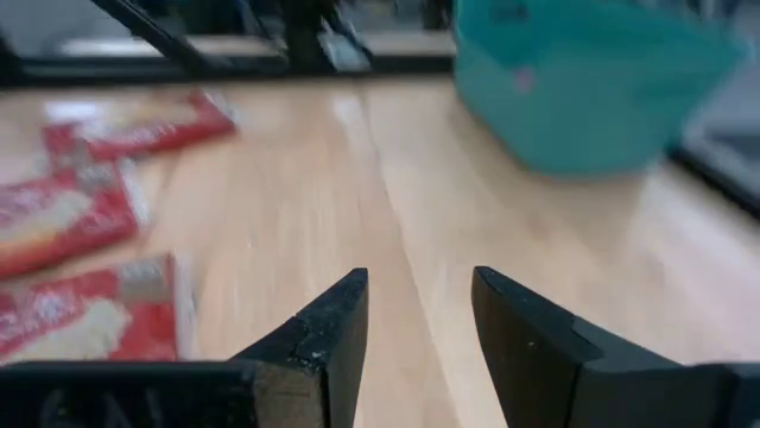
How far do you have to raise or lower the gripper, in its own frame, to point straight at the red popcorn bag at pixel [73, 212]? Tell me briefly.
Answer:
Go 0.040 m down.
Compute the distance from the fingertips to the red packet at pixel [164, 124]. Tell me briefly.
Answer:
My estimate: 0.378 m.
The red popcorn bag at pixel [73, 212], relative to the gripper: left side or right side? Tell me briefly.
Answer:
Easy: left.
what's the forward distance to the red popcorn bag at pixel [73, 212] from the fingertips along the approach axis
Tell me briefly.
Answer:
0.165 m in the pointing direction.
